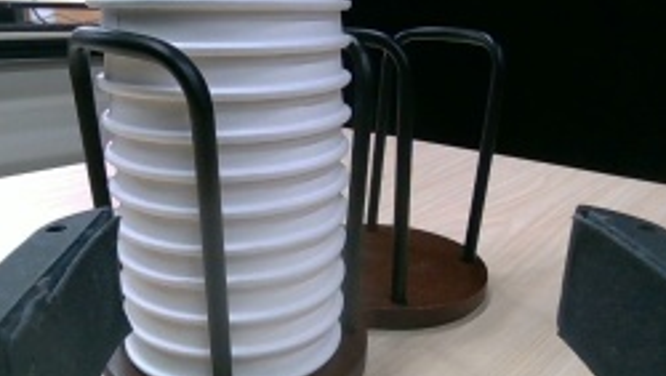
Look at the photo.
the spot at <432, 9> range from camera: 1364mm.
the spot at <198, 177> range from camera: 159mm.
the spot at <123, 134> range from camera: 176mm.
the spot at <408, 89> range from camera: 240mm.
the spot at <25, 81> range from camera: 1425mm.
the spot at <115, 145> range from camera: 183mm.
